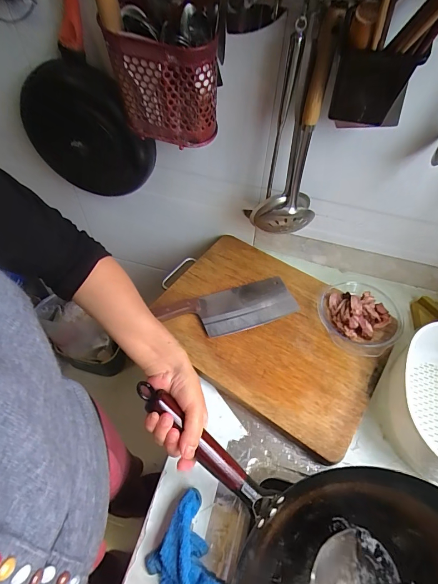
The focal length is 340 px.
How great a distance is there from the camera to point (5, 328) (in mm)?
255

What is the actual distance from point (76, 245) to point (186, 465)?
0.953 feet

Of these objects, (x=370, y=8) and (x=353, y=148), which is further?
(x=353, y=148)

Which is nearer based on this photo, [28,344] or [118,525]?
[28,344]

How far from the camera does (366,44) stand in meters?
0.374

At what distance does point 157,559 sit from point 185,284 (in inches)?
17.16

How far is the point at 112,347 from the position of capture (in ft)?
4.006

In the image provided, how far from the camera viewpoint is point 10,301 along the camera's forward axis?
0.261 metres

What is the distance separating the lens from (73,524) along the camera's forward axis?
1.128ft

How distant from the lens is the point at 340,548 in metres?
0.493

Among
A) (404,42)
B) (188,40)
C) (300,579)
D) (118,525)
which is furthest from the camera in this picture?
(118,525)

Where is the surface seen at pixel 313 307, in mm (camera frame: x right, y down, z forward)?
(181, 30, 655)

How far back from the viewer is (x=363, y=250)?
69.8 cm

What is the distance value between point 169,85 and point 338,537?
661 mm

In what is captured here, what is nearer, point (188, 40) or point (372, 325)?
point (188, 40)

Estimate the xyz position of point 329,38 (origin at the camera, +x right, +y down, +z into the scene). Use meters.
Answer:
(0.139, -0.320, 0.432)

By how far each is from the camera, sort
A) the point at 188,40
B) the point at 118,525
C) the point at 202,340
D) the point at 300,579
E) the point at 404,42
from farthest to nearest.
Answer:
the point at 118,525
the point at 202,340
the point at 300,579
the point at 188,40
the point at 404,42

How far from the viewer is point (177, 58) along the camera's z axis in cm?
43.3

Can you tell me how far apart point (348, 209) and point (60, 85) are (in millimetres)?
539

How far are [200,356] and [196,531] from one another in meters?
0.251

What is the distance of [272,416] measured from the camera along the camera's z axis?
21.13 inches

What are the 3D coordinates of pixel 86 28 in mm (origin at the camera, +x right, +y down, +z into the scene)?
(-197, -393, 511)

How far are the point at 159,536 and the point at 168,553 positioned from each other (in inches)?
1.46
